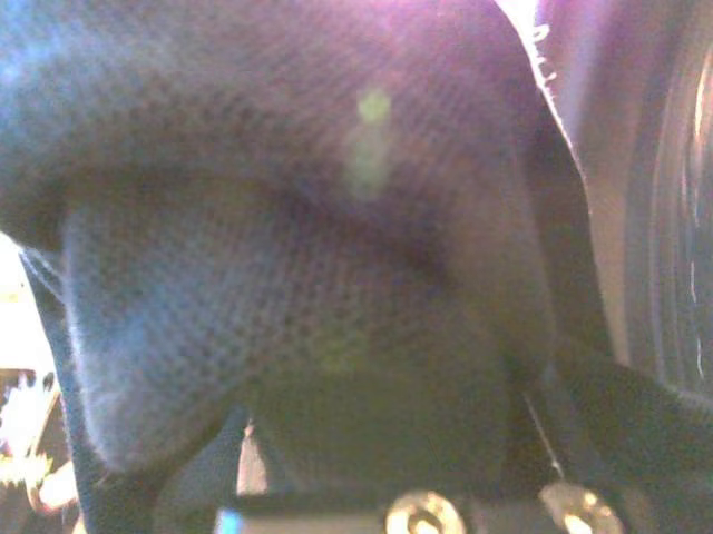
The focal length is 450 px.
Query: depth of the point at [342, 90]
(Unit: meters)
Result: Looks like 0.073 meters.
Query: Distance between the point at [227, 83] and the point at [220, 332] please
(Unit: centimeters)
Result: Close to 3.9 centimeters.
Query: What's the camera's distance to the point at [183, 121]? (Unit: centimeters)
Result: Looks like 7.0 centimeters.
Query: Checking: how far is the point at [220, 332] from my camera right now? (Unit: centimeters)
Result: 6.6 centimeters from the camera.
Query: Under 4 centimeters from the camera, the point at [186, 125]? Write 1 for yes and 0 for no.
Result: 0
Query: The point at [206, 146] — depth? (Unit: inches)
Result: The point at [206, 146] sits about 2.9 inches away.
